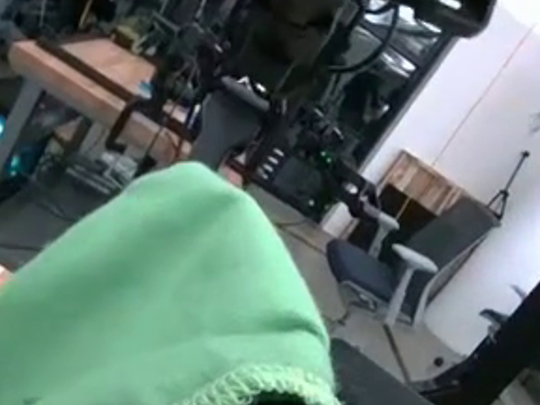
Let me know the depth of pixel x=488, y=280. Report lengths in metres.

4.391 m

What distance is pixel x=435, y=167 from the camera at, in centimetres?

501.9 cm

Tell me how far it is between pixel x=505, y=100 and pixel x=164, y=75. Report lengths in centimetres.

362.3 cm

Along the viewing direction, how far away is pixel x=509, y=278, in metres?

4.318 m

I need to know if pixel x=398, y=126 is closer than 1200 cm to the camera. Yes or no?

yes

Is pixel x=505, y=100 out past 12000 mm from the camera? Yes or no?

no

